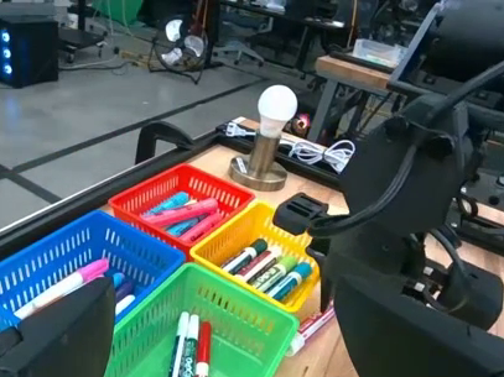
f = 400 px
Should a person facing the camera turn right to look at the blue basket at [98, 236]? Answer: yes
To tow the blue basket at [98, 236] closer to the centre of the photo, which side of it should the rope be tied to, right or left? Answer: right
